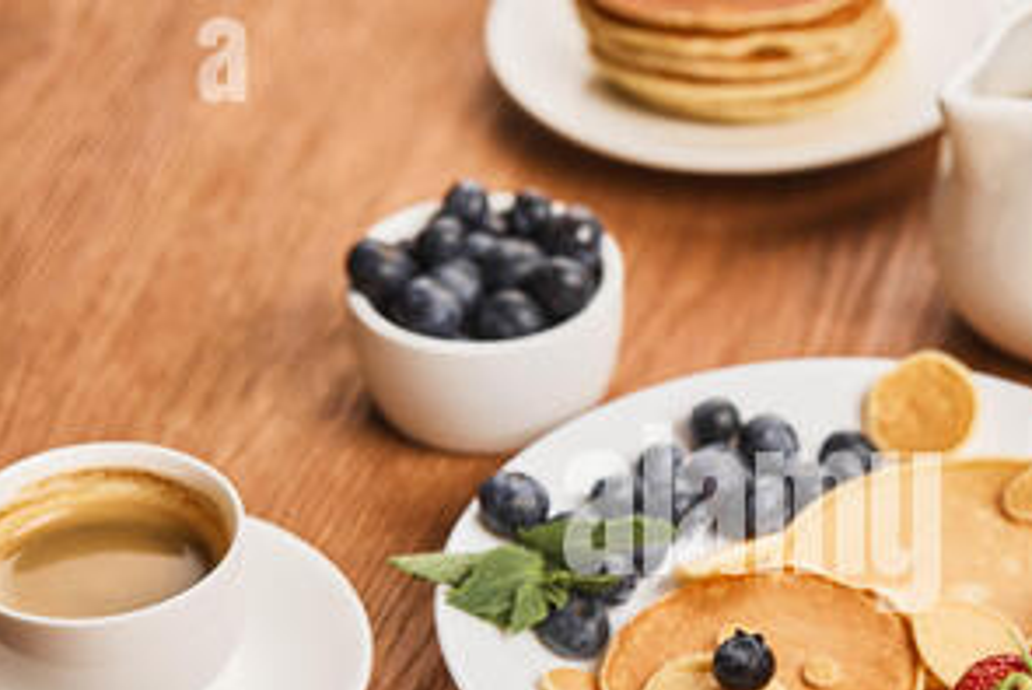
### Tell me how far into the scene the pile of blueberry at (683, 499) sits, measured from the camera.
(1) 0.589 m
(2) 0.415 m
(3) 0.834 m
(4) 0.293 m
3

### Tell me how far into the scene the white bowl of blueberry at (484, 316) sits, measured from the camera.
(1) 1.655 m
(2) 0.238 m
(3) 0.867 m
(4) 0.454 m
3

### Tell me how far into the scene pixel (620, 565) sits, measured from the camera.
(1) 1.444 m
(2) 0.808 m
2

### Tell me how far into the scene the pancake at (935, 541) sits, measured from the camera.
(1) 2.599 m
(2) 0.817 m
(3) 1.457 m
2

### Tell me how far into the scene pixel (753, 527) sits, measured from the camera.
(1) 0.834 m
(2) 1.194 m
1

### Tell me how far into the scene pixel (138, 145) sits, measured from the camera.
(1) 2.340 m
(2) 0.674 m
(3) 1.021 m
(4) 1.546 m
3

